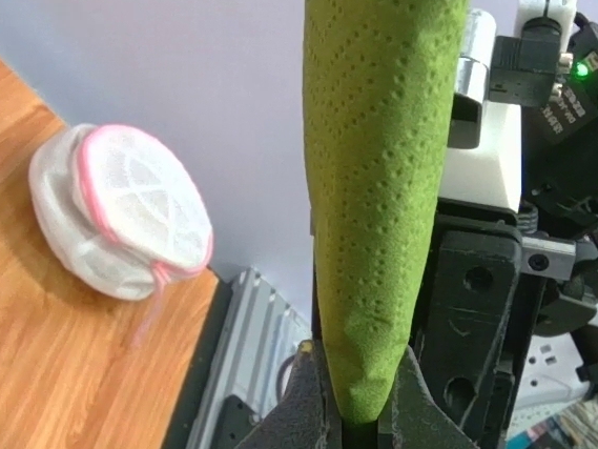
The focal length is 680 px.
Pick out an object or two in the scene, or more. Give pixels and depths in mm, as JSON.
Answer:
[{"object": "roll", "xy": [379, 155], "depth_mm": 85}]

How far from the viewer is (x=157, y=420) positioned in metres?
0.60

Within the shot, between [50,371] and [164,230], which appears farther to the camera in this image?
[164,230]

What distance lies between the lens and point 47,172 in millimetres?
579

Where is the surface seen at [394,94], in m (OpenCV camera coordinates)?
(0.011, -0.015, 0.081)

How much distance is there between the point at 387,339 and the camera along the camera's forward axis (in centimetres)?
9.8

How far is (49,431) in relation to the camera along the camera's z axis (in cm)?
50.8

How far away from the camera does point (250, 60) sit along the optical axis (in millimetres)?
738

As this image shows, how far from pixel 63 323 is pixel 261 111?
317mm

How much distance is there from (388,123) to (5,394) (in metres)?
0.49

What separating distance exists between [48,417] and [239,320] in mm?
295

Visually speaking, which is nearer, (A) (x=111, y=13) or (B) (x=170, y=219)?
(B) (x=170, y=219)

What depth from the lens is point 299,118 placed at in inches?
30.05

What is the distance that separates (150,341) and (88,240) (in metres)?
0.13

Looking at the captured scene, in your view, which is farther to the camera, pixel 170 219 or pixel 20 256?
pixel 170 219

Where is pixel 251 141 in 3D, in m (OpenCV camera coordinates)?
(-0.051, -0.092, 0.784)

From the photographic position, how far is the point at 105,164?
1.956 ft

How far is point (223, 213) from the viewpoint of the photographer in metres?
0.84
